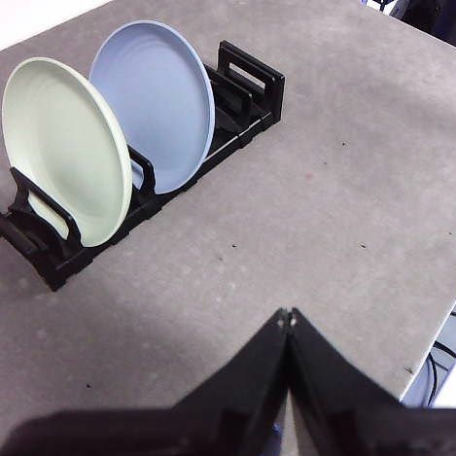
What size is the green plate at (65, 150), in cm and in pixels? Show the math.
Physical span: about 20.1 cm
Opposite edges: (36, 57), (98, 245)
Span in pixels = sqrt((98 - 36)^2 + (245 - 57)^2) = 198 px
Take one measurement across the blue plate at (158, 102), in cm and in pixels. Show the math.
Physical span: about 18.4 cm
Opposite edges: (120, 27), (200, 165)
Span in pixels = sqrt((200 - 120)^2 + (165 - 27)^2) = 160 px
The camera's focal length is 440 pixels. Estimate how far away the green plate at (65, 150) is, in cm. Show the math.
Depth = focal length * physical span / span in pixels = 440 * 20.1 / 198 = 44.7 cm
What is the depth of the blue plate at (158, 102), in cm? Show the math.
Depth = focal length * physical span / span in pixels = 440 * 18.4 / 160 = 50.6 cm
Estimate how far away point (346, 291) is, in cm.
52.4
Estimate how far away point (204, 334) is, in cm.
47.2
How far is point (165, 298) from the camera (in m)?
0.49
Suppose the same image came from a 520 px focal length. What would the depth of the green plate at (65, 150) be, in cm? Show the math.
Depth = focal length * physical span / span in pixels = 520 * 20.1 / 198 = 52.8 cm
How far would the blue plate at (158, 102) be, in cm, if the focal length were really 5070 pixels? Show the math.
Depth = focal length * physical span / span in pixels = 5070 * 18.4 / 160 = 583.0 cm
